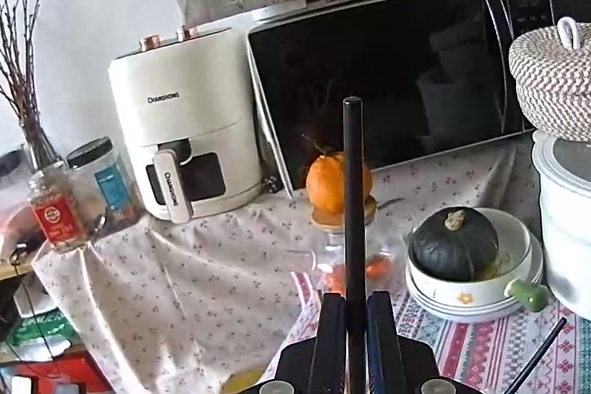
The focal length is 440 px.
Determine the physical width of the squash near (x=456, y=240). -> About 10.4 centimeters.
